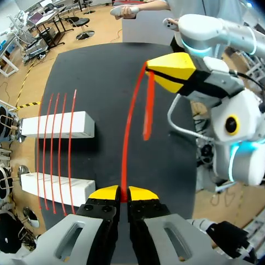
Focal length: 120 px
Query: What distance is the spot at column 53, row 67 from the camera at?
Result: About 47.5 centimetres.
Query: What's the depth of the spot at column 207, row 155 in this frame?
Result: Estimated at 104.8 centimetres.
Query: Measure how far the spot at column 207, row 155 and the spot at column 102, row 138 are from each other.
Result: Roughly 113.0 centimetres in a straight line.
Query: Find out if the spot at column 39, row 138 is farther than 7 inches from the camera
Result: yes
